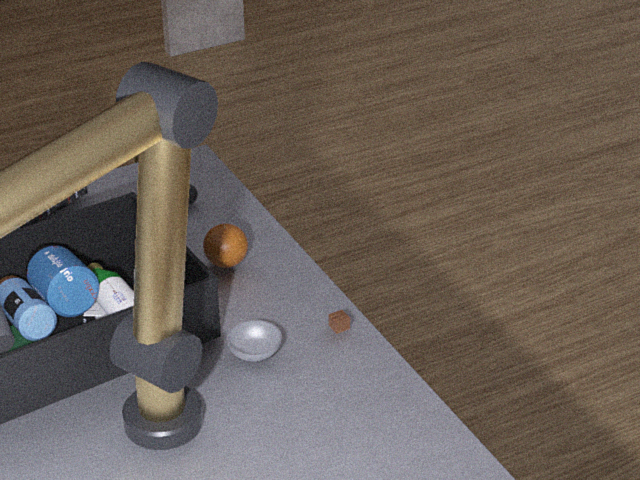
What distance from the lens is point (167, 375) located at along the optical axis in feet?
5.498

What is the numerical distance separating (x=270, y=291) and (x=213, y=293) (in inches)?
6.95

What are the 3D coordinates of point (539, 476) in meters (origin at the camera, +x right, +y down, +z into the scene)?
(0.512, 0.551, 2.809)

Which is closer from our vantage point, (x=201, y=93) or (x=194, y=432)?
(x=201, y=93)

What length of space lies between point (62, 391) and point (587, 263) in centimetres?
204.1

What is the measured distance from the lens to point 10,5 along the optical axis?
4996 mm

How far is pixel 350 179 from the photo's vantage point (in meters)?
3.879

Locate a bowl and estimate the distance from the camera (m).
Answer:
[254, 340], 1.952 m

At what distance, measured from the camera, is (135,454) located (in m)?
1.748

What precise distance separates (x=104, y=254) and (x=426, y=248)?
1.595m

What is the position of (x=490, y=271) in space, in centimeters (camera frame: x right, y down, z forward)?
(49.1, 9.1, 346.9)

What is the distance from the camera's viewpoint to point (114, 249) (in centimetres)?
213.4

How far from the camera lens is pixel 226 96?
4342mm

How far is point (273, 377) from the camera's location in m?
1.885

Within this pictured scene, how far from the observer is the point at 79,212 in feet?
6.738

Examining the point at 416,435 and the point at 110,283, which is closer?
the point at 416,435

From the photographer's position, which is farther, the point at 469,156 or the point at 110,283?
the point at 469,156

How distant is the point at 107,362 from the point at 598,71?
308.4 cm
